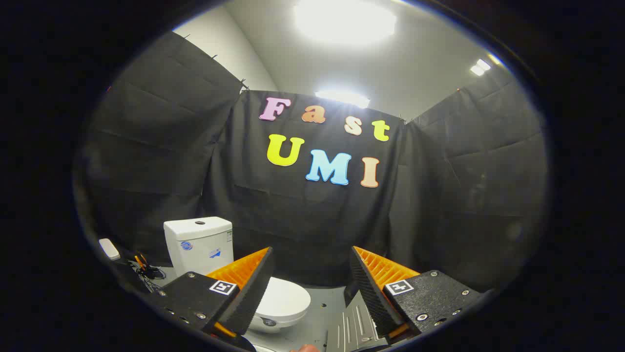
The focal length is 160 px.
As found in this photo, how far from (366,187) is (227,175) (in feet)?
4.098

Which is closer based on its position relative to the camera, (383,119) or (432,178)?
(432,178)

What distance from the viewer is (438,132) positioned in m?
0.956

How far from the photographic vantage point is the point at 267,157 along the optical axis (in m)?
1.349

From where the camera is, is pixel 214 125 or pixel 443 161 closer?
pixel 443 161

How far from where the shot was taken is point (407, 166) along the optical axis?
3.960 ft

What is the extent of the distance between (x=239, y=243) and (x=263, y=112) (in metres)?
1.502

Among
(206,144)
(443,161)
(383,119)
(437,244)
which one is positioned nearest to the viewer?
(437,244)

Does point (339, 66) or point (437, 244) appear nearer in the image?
point (437, 244)

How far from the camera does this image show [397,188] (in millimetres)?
1178

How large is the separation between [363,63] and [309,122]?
5.051ft

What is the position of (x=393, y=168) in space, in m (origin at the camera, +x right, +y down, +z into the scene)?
(0.682, -0.099, 1.291)

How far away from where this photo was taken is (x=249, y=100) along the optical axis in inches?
55.60

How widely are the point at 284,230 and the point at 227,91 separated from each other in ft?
5.690

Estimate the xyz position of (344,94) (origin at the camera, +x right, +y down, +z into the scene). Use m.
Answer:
(0.472, -1.646, 2.318)

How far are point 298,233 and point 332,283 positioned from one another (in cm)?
73.0

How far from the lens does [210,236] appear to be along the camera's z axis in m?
0.549

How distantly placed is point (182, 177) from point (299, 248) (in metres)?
1.230

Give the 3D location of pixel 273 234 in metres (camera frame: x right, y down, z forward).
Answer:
(-0.377, 0.560, 1.251)

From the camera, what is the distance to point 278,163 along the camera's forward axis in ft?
4.423

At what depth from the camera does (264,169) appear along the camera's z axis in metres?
1.321

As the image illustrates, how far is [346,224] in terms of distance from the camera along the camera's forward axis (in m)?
1.285

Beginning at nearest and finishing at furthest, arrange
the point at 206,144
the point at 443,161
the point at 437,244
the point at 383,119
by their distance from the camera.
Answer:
1. the point at 437,244
2. the point at 443,161
3. the point at 206,144
4. the point at 383,119
